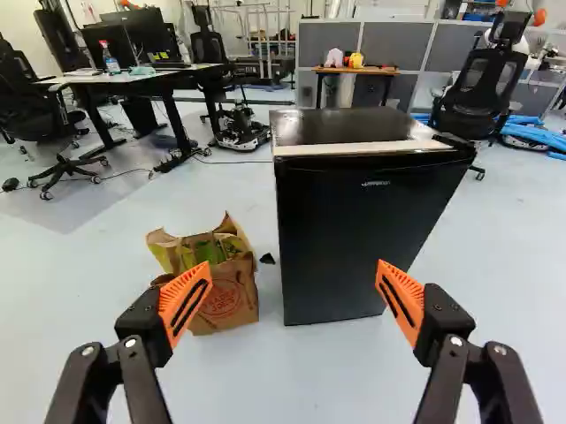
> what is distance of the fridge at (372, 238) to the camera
Depth: 61.4cm.
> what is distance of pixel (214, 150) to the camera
Depth: 243.2cm.
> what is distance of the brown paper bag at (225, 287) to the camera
Depth: 84.6cm.
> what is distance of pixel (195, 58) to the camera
Depth: 217.9cm.
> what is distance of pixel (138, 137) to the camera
Depth: 281.6cm.
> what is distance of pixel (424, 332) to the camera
Depth: 11.4cm.
